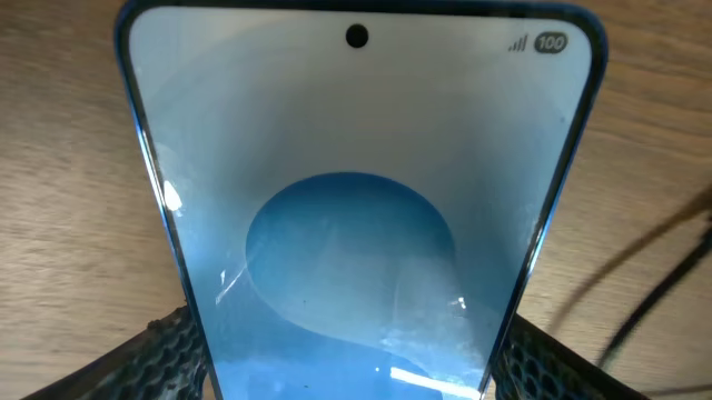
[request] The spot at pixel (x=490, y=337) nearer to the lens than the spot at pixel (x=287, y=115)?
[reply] No.
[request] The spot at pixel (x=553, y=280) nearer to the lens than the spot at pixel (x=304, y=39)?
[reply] No.
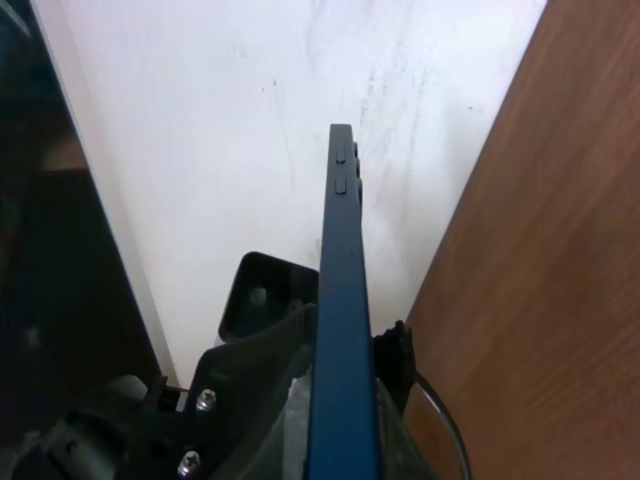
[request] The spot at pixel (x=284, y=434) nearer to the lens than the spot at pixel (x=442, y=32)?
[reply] Yes.
